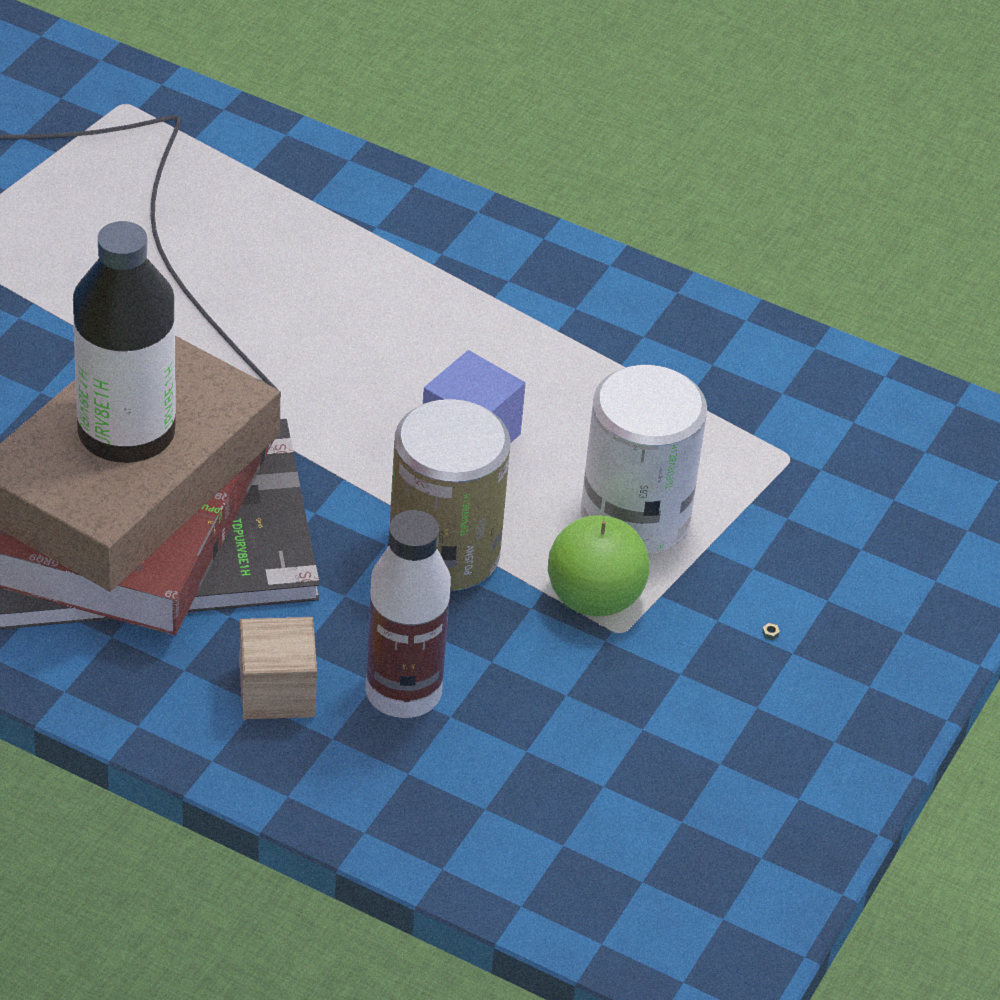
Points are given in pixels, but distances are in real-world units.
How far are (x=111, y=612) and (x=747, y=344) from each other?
51.8 centimetres

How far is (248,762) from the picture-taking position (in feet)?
6.897

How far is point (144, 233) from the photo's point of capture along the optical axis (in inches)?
81.08

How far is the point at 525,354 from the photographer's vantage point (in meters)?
2.375

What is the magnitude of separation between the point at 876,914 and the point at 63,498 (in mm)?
1123

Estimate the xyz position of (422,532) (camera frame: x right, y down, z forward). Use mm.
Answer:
(-47, 20, 2045)

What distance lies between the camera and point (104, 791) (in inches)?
119.63

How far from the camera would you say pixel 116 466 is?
2147mm

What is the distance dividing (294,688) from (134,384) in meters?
0.213

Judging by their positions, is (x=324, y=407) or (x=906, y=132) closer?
(x=324, y=407)

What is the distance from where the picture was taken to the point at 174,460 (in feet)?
7.068

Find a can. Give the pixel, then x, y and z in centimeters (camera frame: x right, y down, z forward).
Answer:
(645,452), at (9.3, -3.0, 217.3)

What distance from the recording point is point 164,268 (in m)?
2.414

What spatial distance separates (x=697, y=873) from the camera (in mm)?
2064

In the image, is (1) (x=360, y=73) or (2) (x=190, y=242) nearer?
(2) (x=190, y=242)

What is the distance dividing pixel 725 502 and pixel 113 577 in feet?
1.406

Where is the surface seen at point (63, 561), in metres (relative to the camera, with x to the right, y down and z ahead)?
(-0.275, 0.039, 2.137)

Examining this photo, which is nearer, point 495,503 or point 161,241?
point 495,503
